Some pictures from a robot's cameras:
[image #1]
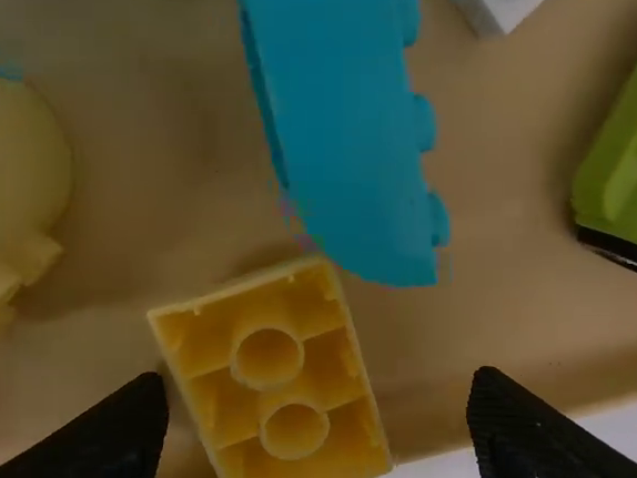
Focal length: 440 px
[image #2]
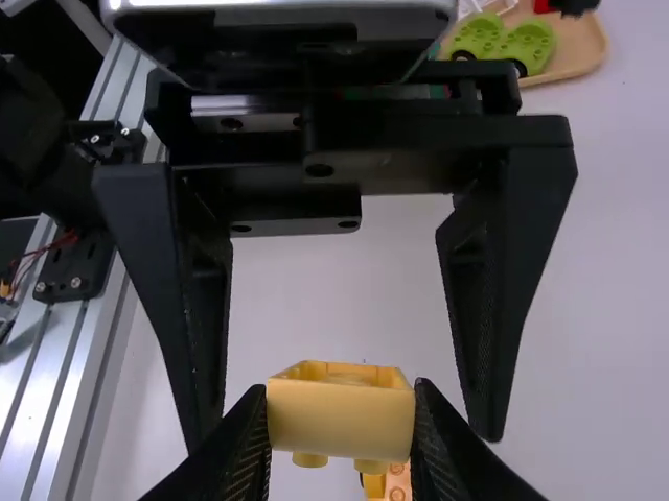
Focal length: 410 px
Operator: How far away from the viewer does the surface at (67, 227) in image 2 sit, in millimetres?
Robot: About 386 mm
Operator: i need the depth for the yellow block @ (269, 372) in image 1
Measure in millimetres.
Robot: About 81 mm
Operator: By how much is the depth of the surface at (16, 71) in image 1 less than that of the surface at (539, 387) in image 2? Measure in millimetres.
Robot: 196 mm
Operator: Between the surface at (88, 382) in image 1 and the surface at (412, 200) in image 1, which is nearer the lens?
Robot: The surface at (412, 200) in image 1
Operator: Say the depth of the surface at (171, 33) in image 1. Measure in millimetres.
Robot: About 81 mm
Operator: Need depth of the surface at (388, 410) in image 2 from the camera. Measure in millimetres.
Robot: About 86 mm
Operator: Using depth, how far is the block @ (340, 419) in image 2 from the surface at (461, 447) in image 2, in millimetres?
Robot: About 31 mm
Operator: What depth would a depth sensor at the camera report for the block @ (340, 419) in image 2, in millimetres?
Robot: About 87 mm
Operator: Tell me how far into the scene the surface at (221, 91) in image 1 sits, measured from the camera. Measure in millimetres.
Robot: About 85 mm
